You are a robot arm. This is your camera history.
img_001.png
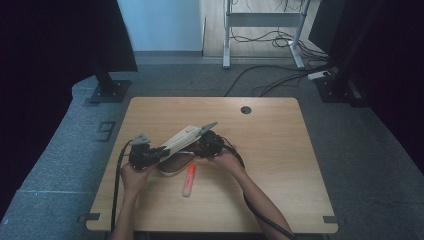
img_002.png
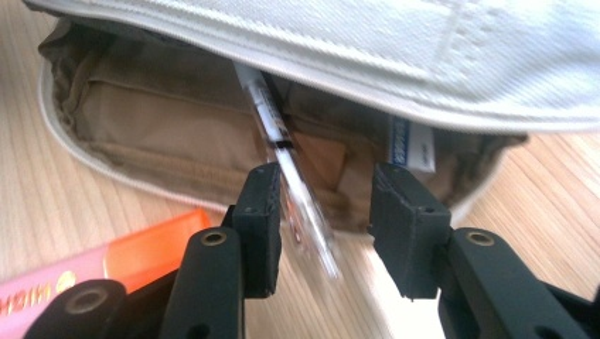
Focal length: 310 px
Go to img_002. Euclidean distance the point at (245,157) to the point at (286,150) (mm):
39
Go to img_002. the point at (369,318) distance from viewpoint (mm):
122
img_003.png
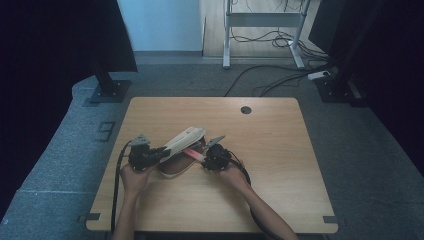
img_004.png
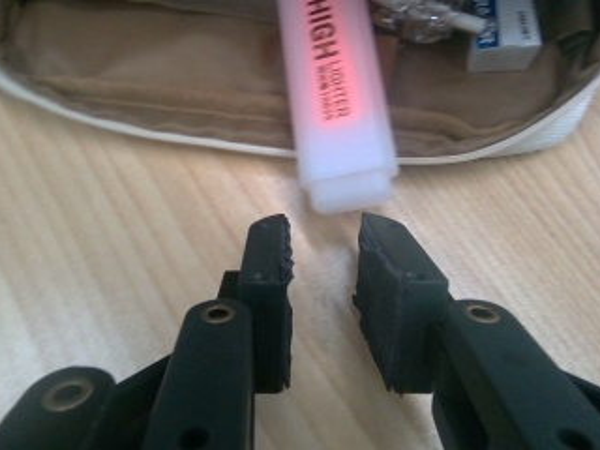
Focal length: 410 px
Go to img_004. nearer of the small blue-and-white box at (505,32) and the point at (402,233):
point at (402,233)
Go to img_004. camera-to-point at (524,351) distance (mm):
60
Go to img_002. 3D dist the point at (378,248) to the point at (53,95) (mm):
168
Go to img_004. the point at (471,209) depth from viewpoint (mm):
121
